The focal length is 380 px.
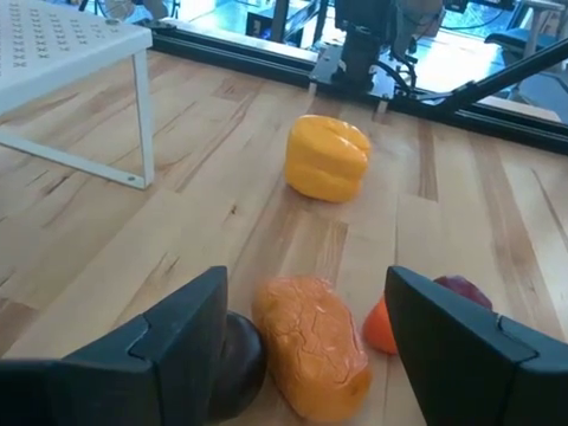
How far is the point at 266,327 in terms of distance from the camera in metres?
0.21

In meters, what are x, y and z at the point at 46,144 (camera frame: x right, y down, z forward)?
(-0.238, -0.068, 0.379)

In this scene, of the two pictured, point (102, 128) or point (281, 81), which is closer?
point (102, 128)

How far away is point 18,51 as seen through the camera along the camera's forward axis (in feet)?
0.69

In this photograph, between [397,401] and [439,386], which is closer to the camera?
[439,386]

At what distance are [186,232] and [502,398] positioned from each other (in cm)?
28.0

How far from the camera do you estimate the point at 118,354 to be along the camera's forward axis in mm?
58

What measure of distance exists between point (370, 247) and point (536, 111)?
51.4cm

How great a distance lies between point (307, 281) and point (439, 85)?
0.50 meters

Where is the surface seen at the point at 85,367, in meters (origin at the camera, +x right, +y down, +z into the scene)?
(-0.021, 0.016, 0.039)

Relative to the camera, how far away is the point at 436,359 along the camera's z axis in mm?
80

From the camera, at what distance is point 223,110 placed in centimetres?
49.6

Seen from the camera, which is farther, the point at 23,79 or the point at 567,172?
the point at 567,172

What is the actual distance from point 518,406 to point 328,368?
0.469 ft

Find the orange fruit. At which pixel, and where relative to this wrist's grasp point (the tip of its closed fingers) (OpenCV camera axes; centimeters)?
[311,343], offset (0.6, 4.8, 8.9)

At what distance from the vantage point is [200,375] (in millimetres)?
79

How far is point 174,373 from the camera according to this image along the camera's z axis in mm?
64

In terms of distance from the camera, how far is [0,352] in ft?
0.71
